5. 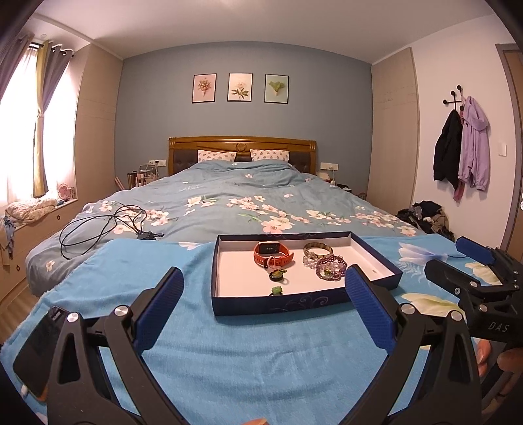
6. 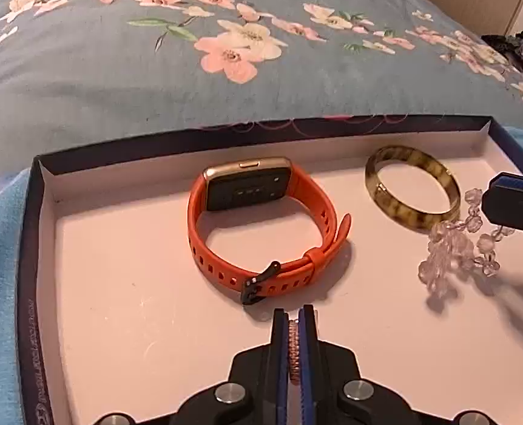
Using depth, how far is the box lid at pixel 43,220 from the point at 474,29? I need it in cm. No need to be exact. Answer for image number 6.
229

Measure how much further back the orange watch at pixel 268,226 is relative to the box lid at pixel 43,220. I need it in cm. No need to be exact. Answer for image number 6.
3

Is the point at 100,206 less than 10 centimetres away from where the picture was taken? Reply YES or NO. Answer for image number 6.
NO

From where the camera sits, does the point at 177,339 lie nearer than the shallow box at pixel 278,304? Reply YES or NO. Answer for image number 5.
YES

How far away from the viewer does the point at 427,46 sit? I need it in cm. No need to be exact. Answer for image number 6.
64

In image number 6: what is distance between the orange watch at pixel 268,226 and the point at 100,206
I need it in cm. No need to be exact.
8

